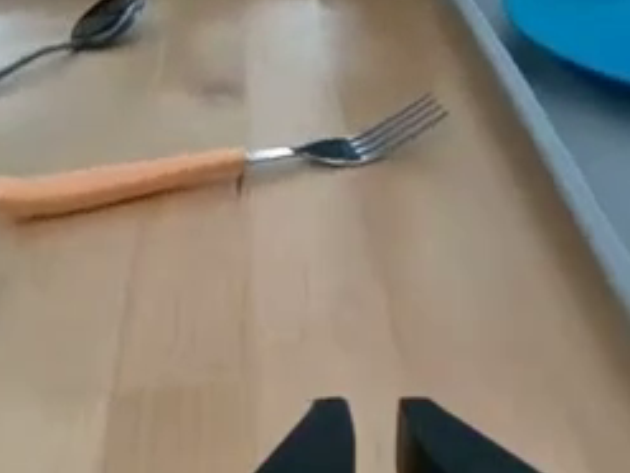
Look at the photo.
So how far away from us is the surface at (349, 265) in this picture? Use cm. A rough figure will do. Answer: 31 cm
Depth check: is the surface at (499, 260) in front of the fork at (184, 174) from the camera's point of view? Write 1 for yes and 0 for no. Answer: 1
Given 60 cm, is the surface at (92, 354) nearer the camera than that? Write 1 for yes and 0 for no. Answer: 1
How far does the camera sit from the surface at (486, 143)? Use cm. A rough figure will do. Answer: 38 cm
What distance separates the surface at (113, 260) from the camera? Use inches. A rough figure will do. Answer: 13 in
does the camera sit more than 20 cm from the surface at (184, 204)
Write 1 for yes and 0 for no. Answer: 1
